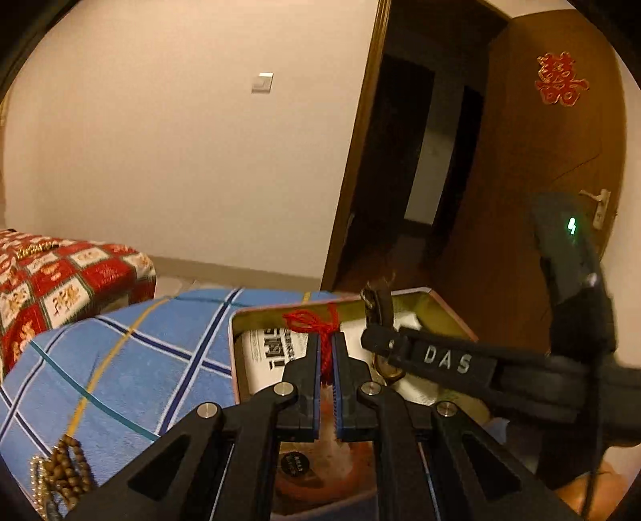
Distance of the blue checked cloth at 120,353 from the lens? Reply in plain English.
Around 6.1 inches.
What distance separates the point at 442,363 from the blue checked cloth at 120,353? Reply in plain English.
It comes to 9.3 inches.
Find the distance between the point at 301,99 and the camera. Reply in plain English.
It's 34.7 inches away.
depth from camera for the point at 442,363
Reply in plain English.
It's roughly 3.1 inches from the lens.
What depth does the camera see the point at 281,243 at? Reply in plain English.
Depth: 48.8 inches.
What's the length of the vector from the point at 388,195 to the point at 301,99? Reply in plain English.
Straight line: 80.2 inches.
